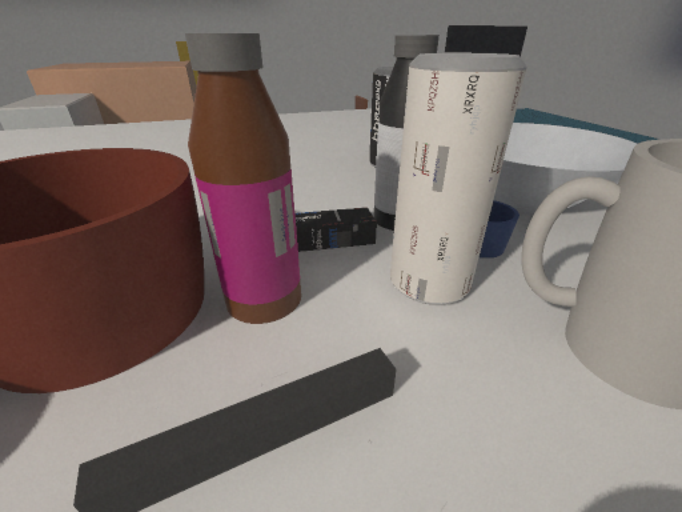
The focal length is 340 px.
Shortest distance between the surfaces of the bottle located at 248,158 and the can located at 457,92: 60 millimeters
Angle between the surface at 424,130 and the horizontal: 90°
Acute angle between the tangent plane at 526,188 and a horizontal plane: 50°
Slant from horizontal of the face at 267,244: 90°
